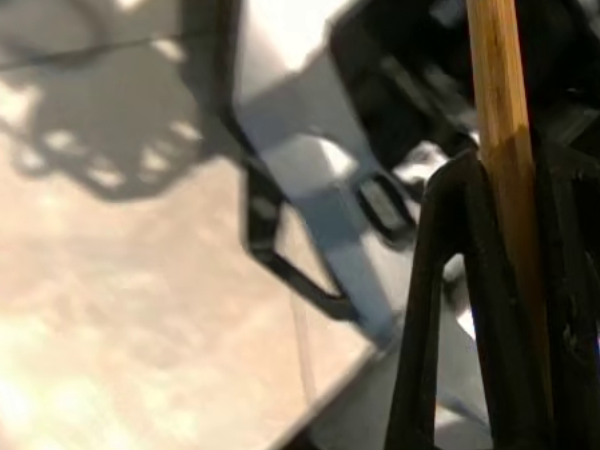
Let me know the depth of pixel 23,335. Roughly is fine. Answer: Approximately 96 centimeters.
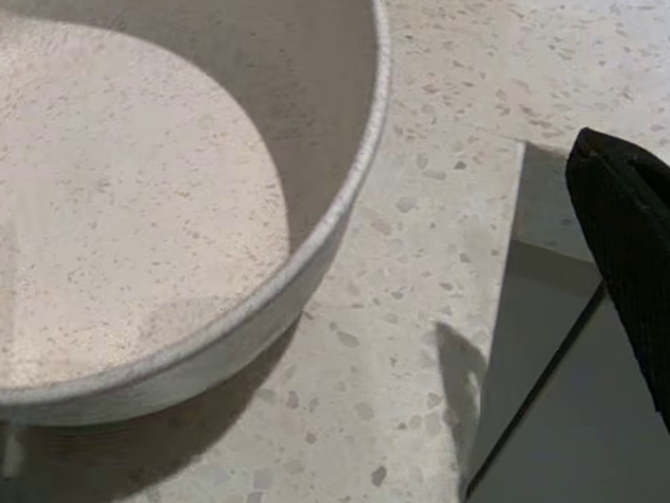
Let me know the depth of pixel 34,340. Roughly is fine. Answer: Approximately 17 centimeters.
